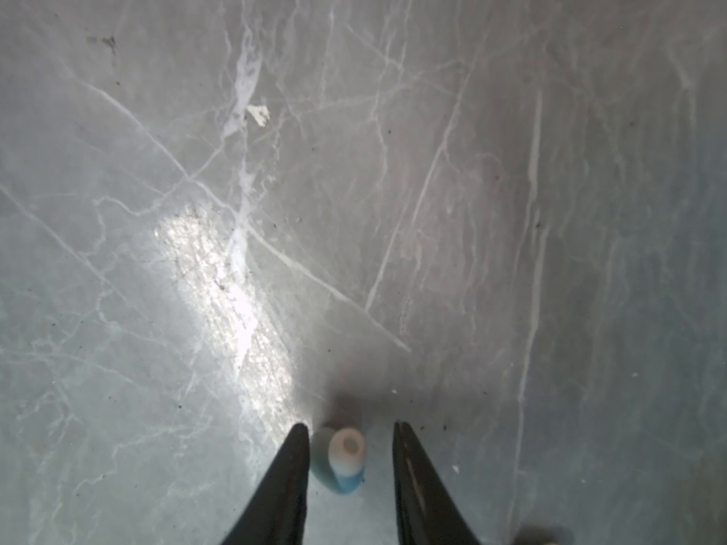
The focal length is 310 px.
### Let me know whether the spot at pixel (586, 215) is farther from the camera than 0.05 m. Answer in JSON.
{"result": true}

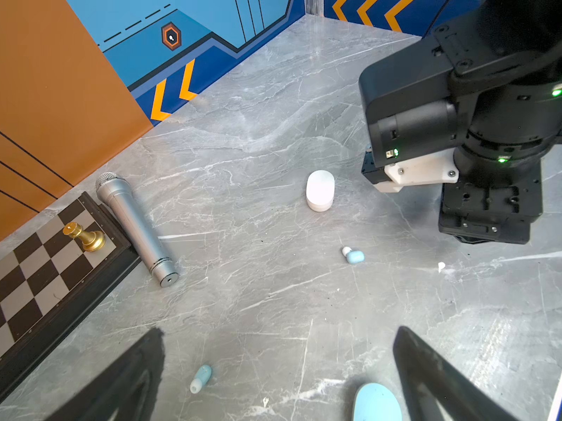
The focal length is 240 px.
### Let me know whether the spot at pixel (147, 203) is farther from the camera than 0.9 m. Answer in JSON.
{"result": false}

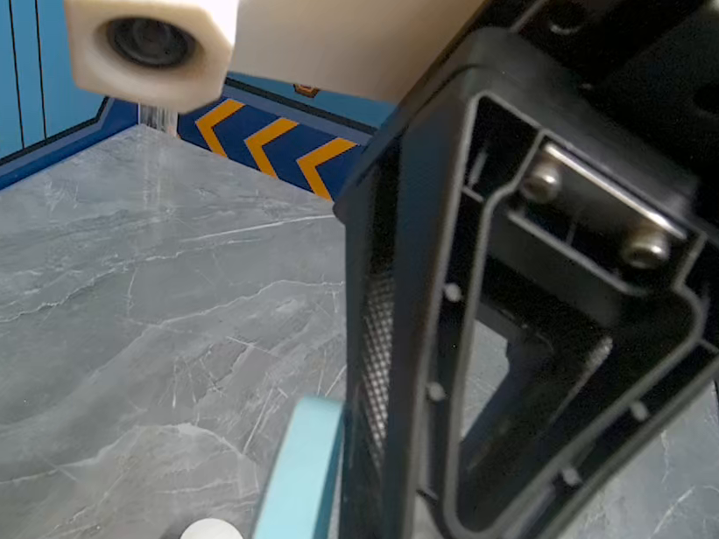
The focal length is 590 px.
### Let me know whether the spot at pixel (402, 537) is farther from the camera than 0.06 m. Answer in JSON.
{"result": true}

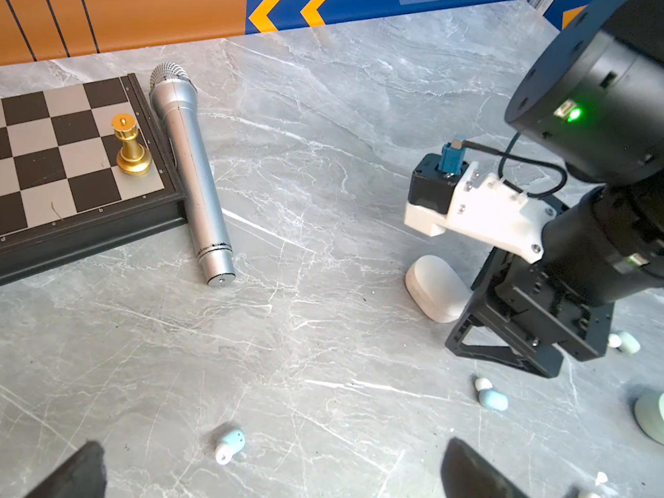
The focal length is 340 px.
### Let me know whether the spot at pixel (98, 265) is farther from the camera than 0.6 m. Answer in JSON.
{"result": false}

